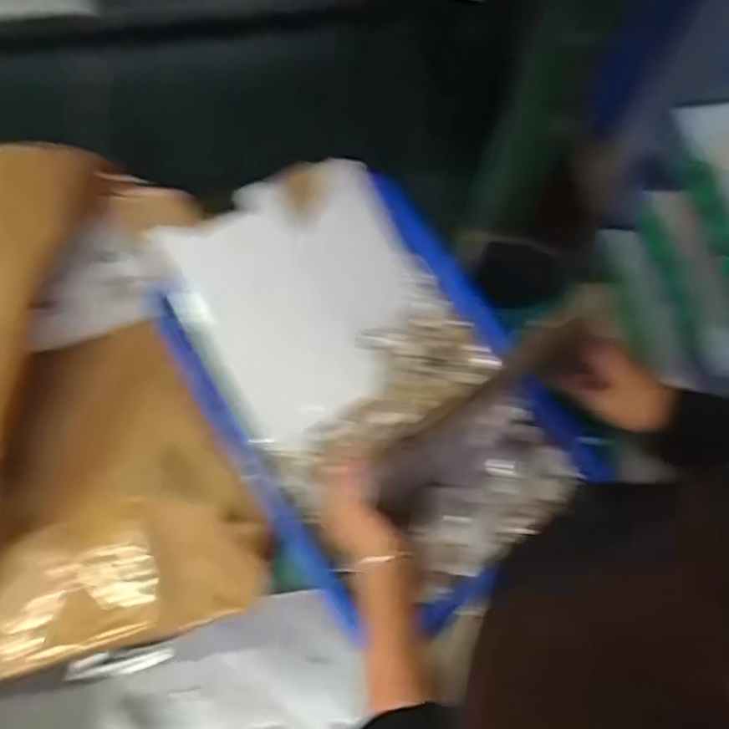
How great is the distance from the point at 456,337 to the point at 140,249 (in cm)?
35.1

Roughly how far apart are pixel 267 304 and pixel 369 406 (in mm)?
157

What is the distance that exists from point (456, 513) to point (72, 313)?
0.456 meters

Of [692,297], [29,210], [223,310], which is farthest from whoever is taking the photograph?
[223,310]

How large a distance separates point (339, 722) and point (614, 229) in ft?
2.932

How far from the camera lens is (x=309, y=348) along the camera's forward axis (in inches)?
28.98

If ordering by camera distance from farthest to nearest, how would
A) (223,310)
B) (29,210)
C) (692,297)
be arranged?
1. (223,310)
2. (692,297)
3. (29,210)

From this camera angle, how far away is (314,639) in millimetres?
1185

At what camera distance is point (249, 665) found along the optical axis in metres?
1.161

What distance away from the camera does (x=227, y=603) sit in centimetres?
57.0

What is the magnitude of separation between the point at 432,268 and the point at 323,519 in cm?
29.6

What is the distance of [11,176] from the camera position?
20.91 inches

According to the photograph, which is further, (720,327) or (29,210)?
(720,327)

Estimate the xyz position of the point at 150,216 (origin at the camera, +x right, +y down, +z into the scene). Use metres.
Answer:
(-0.224, -0.154, 0.698)

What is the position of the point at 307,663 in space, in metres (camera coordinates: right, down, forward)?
(-0.100, 0.524, 1.171)

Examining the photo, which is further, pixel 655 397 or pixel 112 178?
pixel 112 178

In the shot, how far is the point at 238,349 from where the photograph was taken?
28.75 inches

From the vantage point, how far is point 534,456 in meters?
0.692

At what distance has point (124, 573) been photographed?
56.8cm

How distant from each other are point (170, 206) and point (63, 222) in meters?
0.132

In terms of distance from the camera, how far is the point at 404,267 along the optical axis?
0.744 m

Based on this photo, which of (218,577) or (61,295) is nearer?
(218,577)

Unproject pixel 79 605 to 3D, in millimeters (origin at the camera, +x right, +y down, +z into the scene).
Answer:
(-236, 199, 553)
